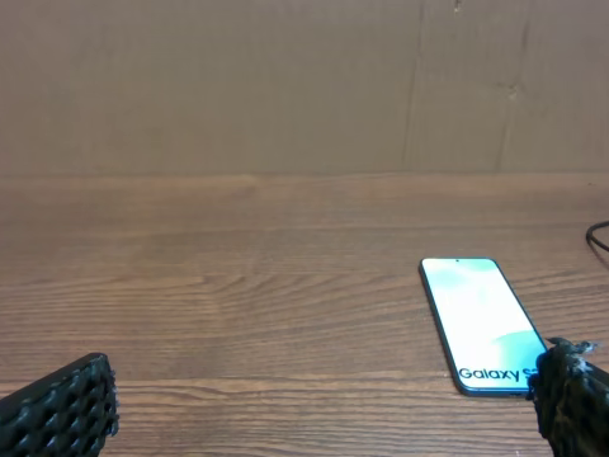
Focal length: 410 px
How far away does point (x=456, y=52) sit from the point where this was shot in inches? Round it.
About 21 inches.
Let me know the depth of point (x=100, y=291). Answer in inches. Round it.
About 15 inches.
Estimate depth: point (x=122, y=392). Answer in inches. Round it.
About 11 inches.
what's the real distance point (x=466, y=264) to point (x=366, y=348)
Answer in inches. Round it.
About 6 inches.
